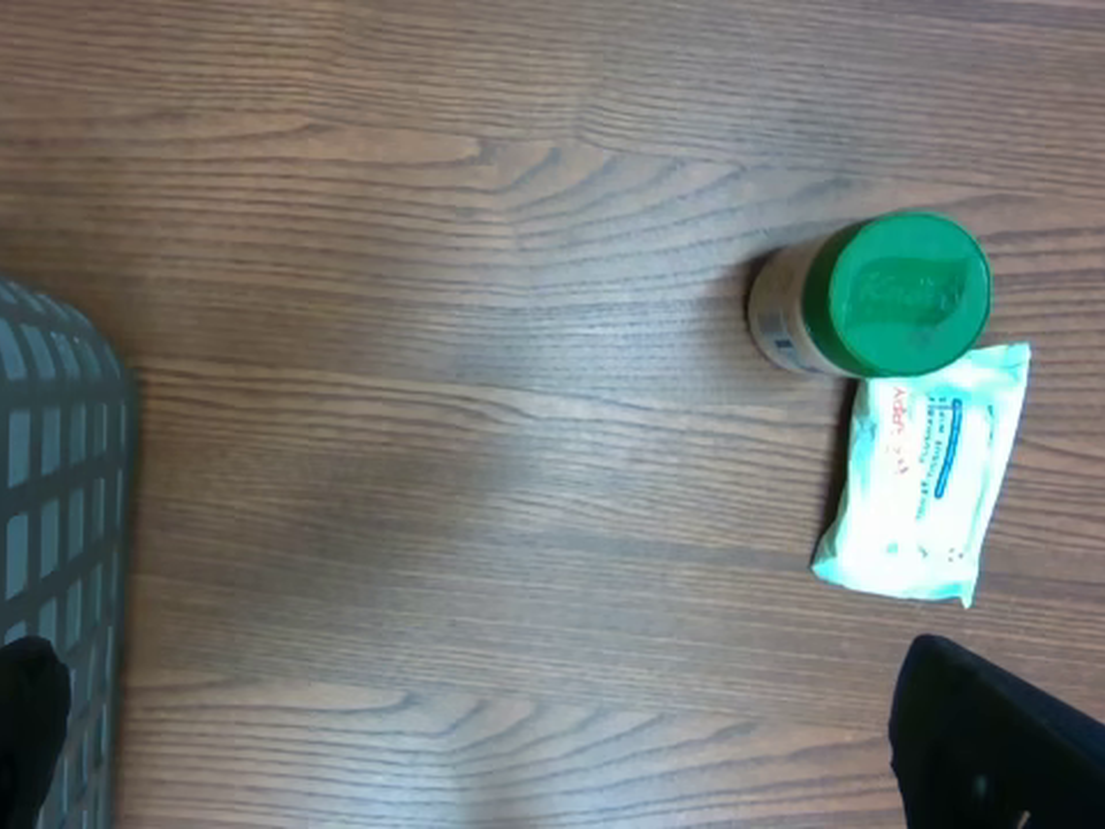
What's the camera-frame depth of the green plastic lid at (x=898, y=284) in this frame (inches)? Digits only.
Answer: 11.5
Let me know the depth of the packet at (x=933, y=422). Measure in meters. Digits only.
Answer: 0.354
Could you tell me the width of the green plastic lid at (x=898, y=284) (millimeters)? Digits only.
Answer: 70
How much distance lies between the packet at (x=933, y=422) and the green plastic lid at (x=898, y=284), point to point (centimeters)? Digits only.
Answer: 9.8
